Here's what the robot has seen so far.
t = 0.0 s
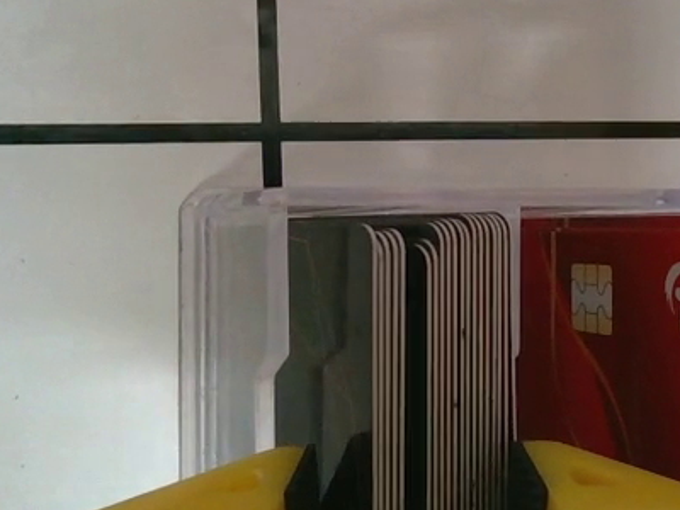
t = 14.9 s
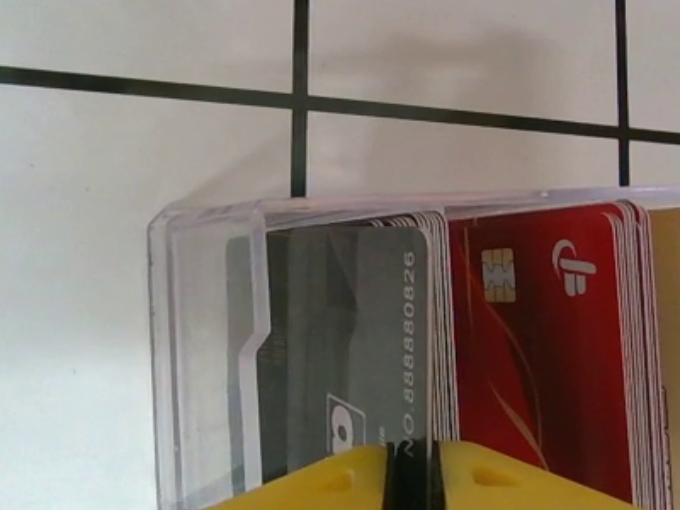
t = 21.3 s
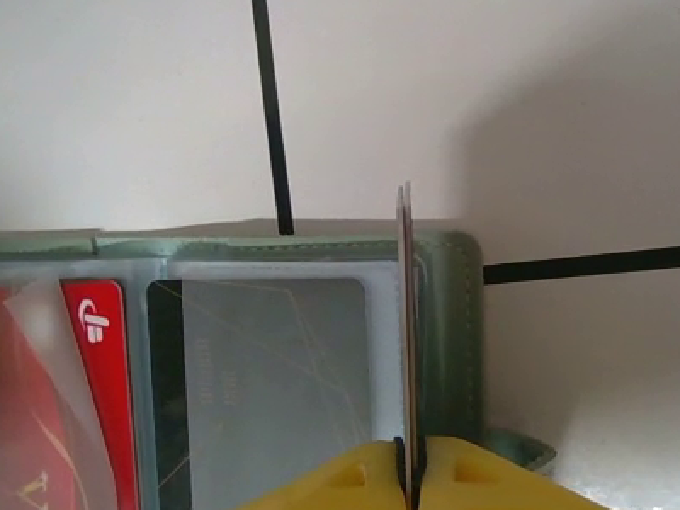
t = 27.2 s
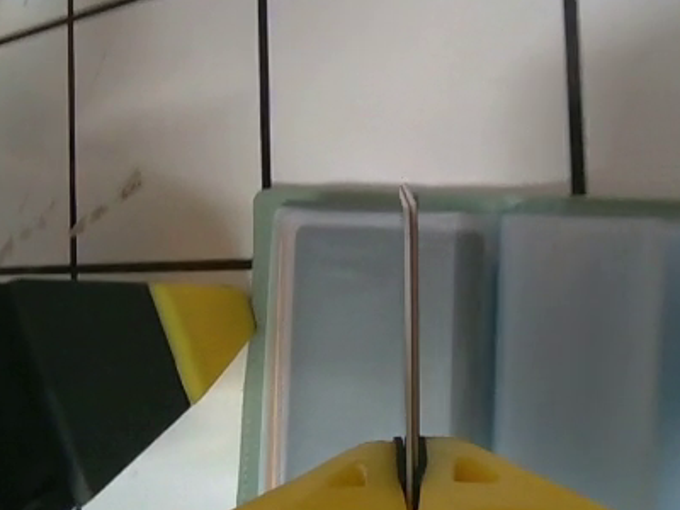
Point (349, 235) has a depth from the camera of 19 cm.
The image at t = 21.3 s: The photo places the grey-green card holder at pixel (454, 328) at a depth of 14 cm.
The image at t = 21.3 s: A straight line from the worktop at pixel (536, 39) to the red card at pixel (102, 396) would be 13 cm long.
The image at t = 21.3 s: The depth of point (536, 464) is 14 cm.
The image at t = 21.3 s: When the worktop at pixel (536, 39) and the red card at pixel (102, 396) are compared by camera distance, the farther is the red card.
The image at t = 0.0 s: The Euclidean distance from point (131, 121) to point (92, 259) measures 3 cm.
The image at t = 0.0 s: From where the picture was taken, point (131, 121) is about 14 cm away.
